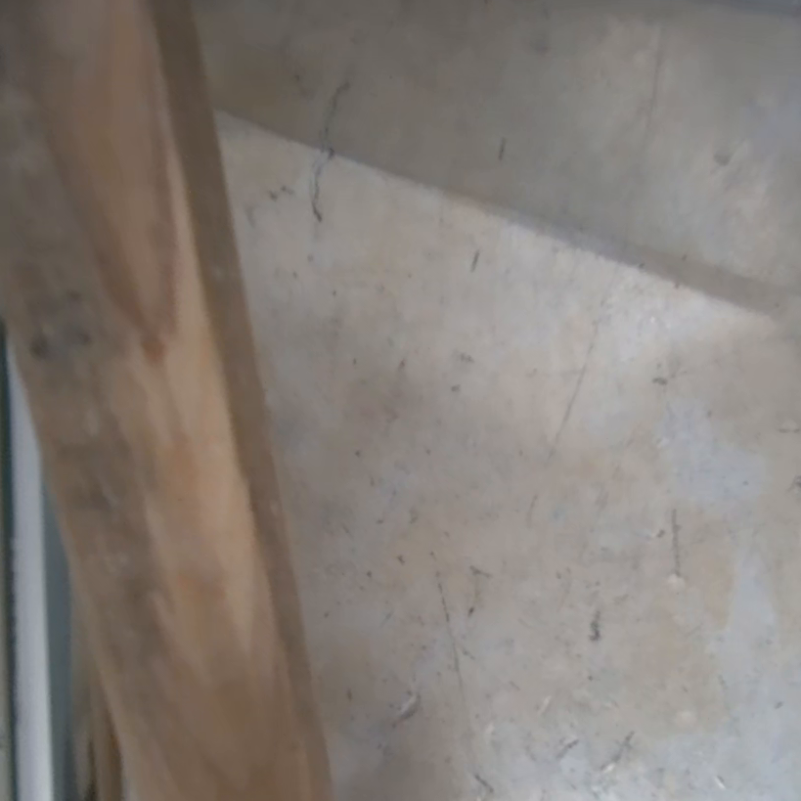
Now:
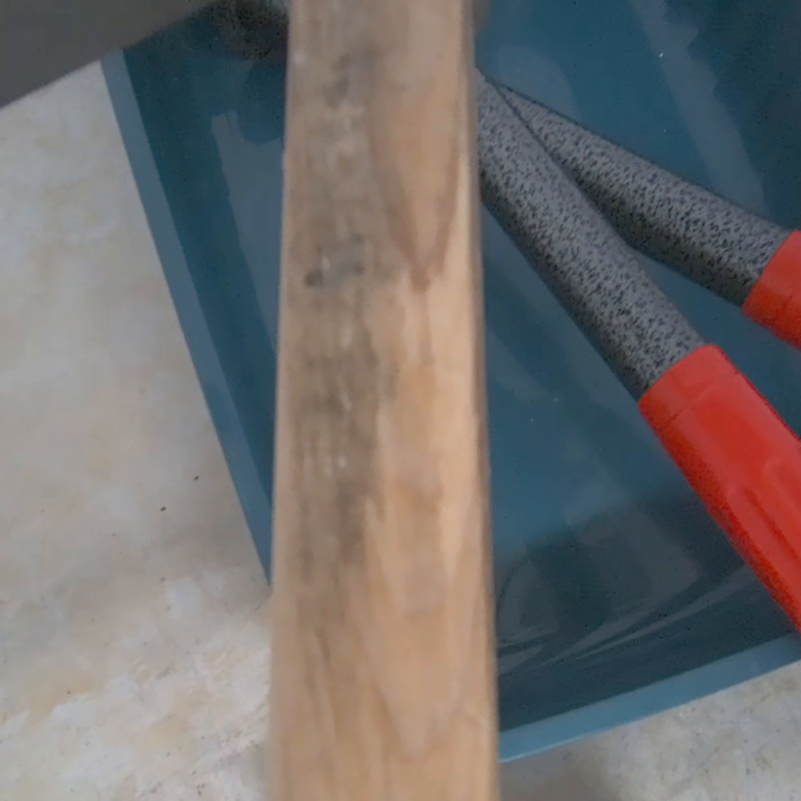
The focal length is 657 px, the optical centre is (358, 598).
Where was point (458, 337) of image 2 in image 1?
moved
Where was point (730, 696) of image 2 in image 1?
out of view
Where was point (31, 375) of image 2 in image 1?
out of view
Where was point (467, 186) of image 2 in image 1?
moved
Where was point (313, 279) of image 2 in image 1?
moved
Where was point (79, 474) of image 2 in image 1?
out of view
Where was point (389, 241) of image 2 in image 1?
moved
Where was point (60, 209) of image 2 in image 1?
out of view
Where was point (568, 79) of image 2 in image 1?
out of view
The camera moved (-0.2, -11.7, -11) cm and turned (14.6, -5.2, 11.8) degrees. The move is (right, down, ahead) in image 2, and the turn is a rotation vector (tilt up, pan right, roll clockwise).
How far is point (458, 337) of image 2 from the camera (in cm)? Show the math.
Match in image 1: it moved, so can't triangulate
Estimated depth ≈ 6.6 cm
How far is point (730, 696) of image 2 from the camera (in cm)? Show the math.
Match in image 1: out of view, so can't triangulate
Estimated depth ≈ 24.4 cm
